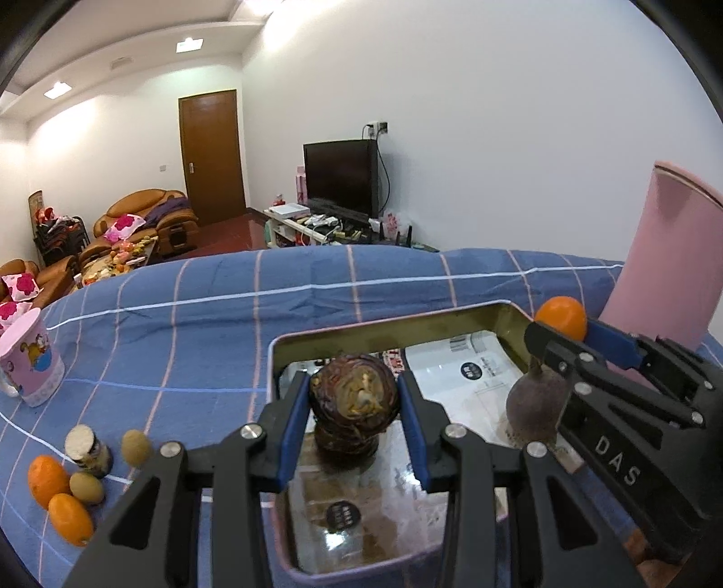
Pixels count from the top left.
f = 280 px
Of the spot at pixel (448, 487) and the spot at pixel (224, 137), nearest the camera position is the spot at pixel (448, 487).
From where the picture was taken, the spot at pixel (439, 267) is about 25.3 centimetres away.
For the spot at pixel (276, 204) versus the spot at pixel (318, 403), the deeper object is the spot at pixel (276, 204).
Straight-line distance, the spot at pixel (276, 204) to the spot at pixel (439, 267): 222.2 centimetres.
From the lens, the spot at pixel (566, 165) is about 66.1 centimetres away.
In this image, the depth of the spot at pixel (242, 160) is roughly 358.7 centimetres.
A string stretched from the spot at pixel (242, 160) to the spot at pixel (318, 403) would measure 452.2 centimetres.
